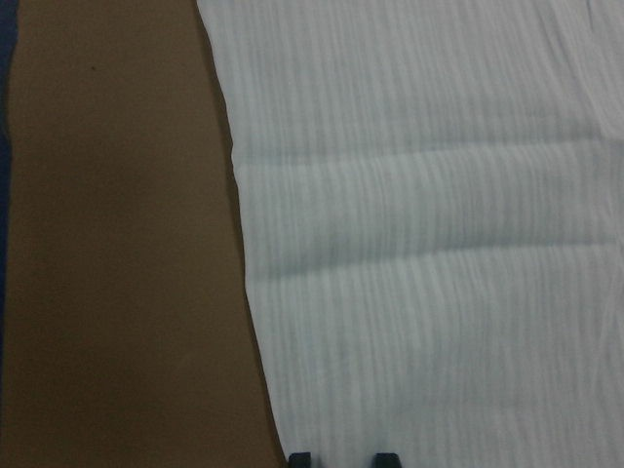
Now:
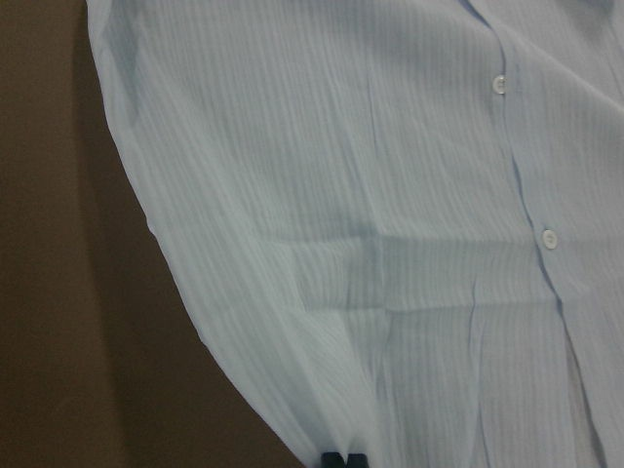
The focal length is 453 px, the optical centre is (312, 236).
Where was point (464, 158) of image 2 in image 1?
out of view
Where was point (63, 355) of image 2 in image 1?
[174, 297]
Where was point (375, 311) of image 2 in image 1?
[603, 248]
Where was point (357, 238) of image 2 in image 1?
[570, 143]
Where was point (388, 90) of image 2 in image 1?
out of view
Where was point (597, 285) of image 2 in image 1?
out of view
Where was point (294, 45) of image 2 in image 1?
out of view
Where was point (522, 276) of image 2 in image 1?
out of view
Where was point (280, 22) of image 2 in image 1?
out of view
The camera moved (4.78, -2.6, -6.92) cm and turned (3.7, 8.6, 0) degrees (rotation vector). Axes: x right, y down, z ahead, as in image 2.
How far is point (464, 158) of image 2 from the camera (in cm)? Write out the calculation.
In image 1: out of view, so can't triangulate
Estimated depth ≈ 29.2 cm
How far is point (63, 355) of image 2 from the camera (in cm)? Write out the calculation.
In image 1: (174, 297)
Lens distortion: small
With the camera's turn undone = (174, 297) rotated by (-3.7, -8.6, 0) degrees = (93, 332)
Disparity in x = 93 - 63 = 30 px
Pixels from centre = 93 - 312 = -219 px
Depth = (focal length * move right - pixels from centre * move ahead) / disparity = (453 * 4.78 - (-219) * (-6.92)) / 30 = (2165.34 - 1515.48) / 30 = 649.86 / 30 = 21.7 cm
